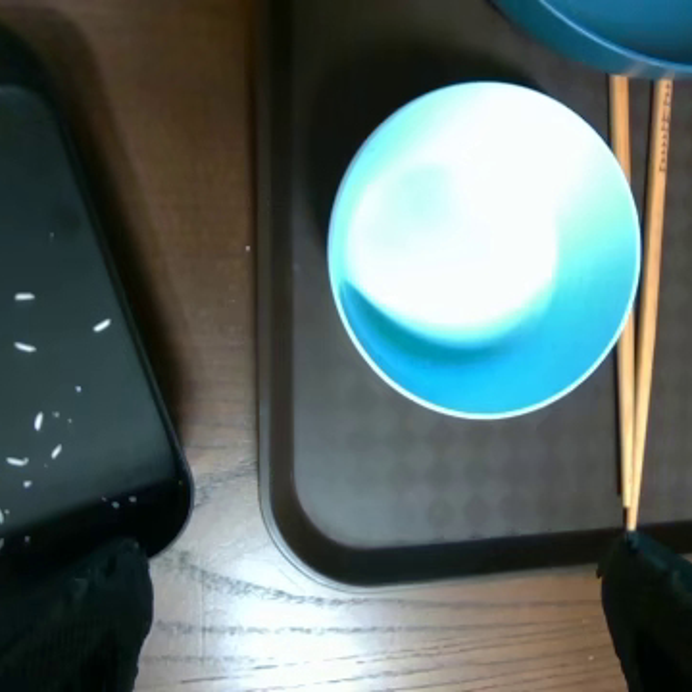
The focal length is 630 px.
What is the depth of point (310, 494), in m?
0.27
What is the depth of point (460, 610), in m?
0.29
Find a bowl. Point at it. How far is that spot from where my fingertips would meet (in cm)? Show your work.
Where the fingertips would meet: at (365, 568), depth ≈ 9.5 cm
Bowl: at (485, 229), depth ≈ 26.8 cm
Forward = object depth - fingertip depth = 26.8 - 9.5 = 17.3 cm
Right of the fingertips ≈ 5.0 cm
Down from the fingertips ≈ -8.4 cm
Total distance = √(forward² + right² + down²) = √(17.3² + 5.0² + (-8.4)²) = 19.9 cm
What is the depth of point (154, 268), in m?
0.25
